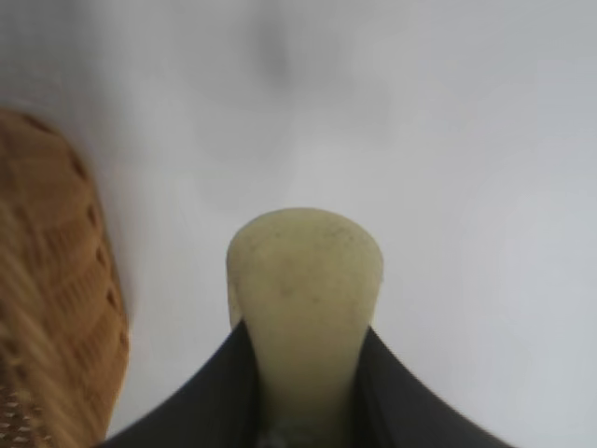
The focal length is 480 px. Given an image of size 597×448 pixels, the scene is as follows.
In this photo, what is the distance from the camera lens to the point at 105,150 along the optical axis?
209 millimetres

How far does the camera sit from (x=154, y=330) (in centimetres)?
24.7

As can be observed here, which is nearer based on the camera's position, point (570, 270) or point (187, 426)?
point (187, 426)

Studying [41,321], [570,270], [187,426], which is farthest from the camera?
[570,270]

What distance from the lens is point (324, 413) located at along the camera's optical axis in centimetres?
8.7

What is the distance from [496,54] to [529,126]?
3.1 centimetres

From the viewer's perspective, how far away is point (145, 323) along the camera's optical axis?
0.245 m

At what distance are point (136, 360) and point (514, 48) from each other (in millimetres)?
230

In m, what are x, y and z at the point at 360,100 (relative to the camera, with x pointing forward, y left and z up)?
(0.186, -0.024, 0.046)

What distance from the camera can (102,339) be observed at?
194mm

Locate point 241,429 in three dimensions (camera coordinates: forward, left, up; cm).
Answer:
(6.7, 0.8, -2.9)

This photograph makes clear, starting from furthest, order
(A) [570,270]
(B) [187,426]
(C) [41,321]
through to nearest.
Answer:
(A) [570,270]
(C) [41,321]
(B) [187,426]

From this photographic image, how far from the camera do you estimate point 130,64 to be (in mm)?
192

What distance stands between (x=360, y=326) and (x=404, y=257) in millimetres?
113

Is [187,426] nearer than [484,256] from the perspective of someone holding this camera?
Yes

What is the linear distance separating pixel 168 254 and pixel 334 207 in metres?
0.084

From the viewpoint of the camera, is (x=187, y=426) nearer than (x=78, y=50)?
Yes

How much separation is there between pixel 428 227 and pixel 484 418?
0.115 meters

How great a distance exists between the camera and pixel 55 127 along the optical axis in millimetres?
206

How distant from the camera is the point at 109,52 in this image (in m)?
0.191

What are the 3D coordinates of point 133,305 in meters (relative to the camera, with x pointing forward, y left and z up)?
(0.241, 0.083, -0.045)

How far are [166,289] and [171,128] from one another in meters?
0.082

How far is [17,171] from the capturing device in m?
0.158
